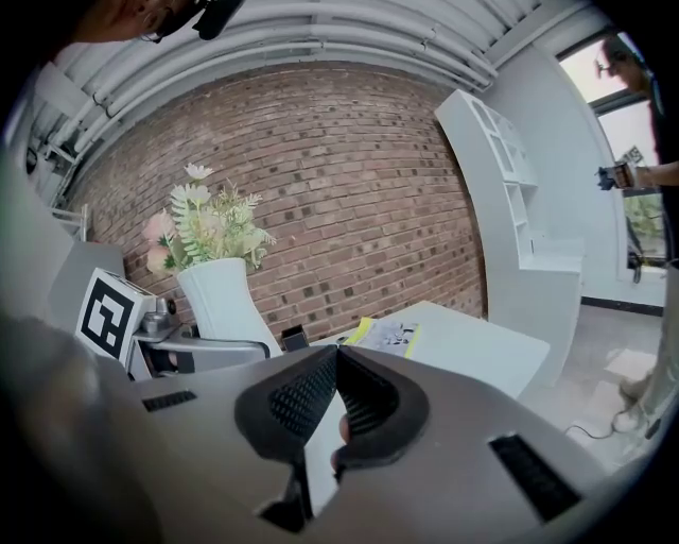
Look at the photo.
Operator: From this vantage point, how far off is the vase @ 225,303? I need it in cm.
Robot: 13 cm
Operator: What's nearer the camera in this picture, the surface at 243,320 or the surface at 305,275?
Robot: the surface at 243,320
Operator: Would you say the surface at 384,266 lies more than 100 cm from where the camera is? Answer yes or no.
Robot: no
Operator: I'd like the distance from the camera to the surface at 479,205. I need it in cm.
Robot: 78 cm
